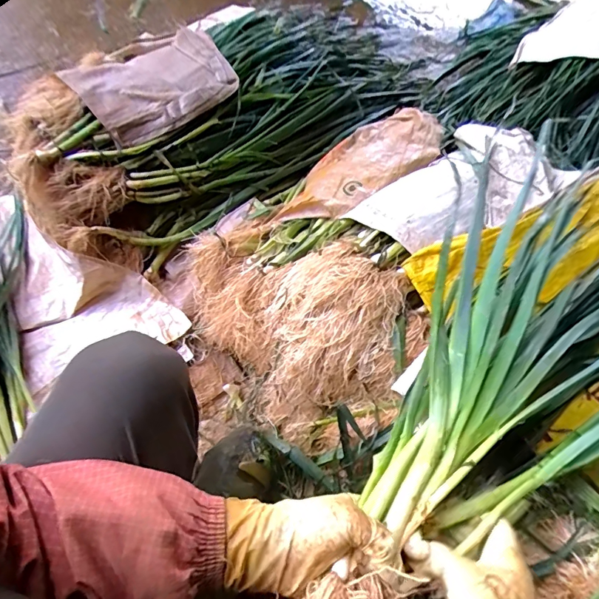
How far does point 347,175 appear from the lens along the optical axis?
2.493 ft

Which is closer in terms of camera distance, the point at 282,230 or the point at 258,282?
the point at 258,282

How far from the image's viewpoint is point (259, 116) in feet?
2.716

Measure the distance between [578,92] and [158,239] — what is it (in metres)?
0.935

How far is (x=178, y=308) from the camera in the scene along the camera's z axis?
764 millimetres

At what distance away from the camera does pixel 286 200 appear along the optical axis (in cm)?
82.8

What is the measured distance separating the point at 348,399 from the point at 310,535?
0.286m

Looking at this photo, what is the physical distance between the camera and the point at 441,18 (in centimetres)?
136.5

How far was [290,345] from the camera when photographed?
57.6 centimetres

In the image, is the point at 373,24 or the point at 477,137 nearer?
the point at 477,137

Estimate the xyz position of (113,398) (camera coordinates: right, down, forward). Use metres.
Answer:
(-0.154, 0.082, 0.340)

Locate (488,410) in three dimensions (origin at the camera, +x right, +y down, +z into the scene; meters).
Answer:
(0.179, 0.105, 0.390)

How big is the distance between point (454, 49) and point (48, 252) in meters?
1.229

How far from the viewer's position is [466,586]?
29.7 centimetres

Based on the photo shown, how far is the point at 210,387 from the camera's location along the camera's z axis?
0.734 meters

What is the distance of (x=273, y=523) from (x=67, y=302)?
2.091 ft

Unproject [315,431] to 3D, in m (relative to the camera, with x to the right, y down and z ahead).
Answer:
(0.024, 0.199, 0.619)

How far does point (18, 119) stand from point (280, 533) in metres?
0.739

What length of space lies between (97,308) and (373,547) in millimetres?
648

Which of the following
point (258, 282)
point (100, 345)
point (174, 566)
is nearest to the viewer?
point (174, 566)

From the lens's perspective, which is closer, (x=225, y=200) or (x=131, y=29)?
(x=225, y=200)

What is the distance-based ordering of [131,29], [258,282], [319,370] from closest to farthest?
[319,370], [258,282], [131,29]

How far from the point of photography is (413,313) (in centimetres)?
58.4
